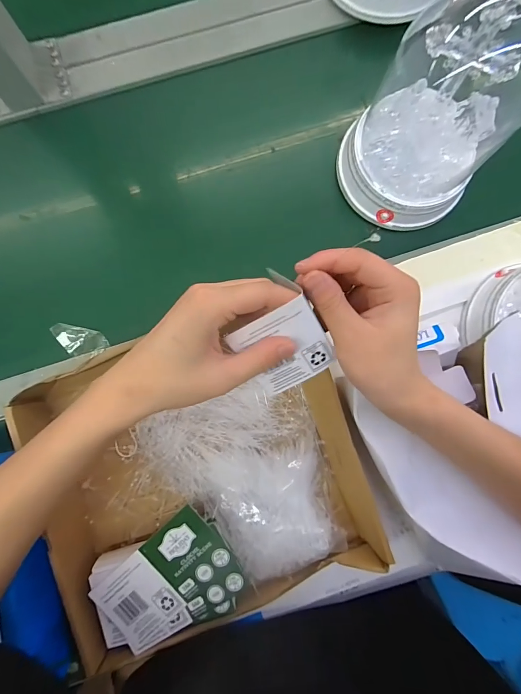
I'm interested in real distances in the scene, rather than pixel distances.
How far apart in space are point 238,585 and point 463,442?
0.24m

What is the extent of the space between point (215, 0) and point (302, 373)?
1.567 feet

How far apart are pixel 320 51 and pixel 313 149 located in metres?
0.18

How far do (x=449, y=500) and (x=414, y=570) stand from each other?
0.352 ft

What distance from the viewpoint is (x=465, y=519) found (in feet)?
1.02

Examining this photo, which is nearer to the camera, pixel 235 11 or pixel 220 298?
pixel 220 298

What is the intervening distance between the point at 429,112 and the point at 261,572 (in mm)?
515

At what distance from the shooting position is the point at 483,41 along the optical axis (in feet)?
0.93

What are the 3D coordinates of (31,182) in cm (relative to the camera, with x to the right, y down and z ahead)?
(-44.4, -32.0, 64.1)

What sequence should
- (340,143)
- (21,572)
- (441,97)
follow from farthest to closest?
1. (340,143)
2. (441,97)
3. (21,572)

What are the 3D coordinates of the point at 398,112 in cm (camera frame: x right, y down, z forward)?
(14.4, -24.4, 34.8)

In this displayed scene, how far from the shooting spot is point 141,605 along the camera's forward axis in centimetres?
30.7

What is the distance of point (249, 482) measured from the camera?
1.123 feet

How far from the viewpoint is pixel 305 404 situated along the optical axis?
0.36m

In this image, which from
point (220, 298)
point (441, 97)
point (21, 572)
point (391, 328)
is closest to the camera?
point (220, 298)

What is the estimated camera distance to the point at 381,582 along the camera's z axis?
364mm

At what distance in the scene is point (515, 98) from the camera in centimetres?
29.3

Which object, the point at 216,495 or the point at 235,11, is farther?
the point at 235,11

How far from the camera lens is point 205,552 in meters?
0.31

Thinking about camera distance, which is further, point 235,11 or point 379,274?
point 235,11

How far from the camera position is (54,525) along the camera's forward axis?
31.0 cm

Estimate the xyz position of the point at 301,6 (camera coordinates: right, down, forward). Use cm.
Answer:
(5.0, -42.1, 41.3)

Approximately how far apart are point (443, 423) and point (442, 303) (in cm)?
20.8
